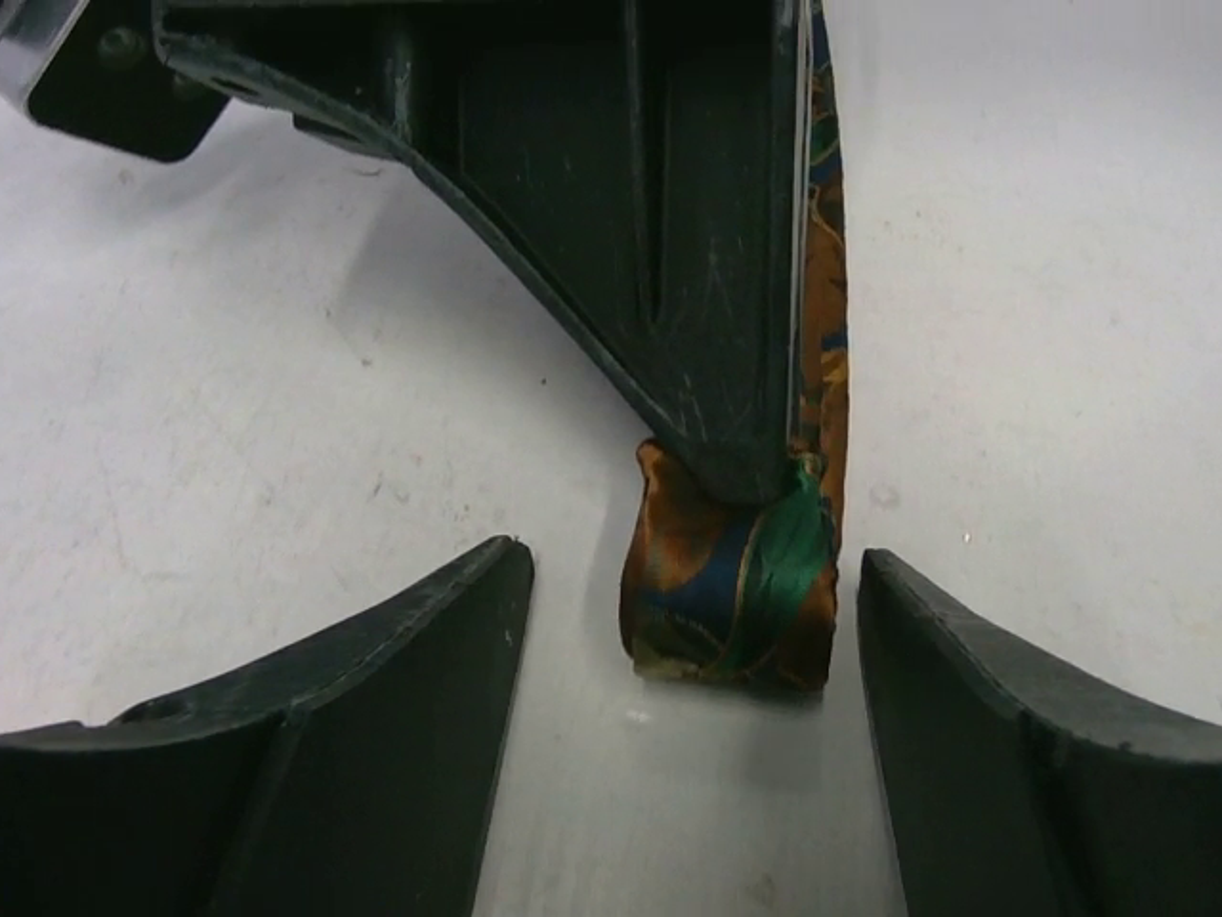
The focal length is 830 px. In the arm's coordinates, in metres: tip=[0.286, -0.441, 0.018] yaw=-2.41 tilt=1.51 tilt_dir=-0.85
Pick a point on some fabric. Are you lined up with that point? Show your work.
Fabric: at (730, 574)
Where the gripper would land if lowered vertically: (688, 562)
Offset right in the image ≈ 0.006 m
Offset up in the image ≈ -0.013 m
Image right, in the arm's axes = (cos(yaw), sin(yaw)) = (cos(-2.41), sin(-2.41)) = (-0.744, -0.668)
Image up, in the arm's axes = (-sin(yaw), cos(yaw)) = (0.668, -0.744)
Move = offset right · image right + offset up · image up = 0.006 · (-0.744, -0.668) + (-0.013) · (0.668, -0.744) = (-0.013, 0.006) m
Target = tip + move = (0.286, -0.441) + (-0.013, 0.006) = (0.273, -0.435) m
Length of the move = √((-0.013)² + 0.006²) = 0.014 m
Lined up (within 0.02 m)? 0.014 < 0.02, so yes
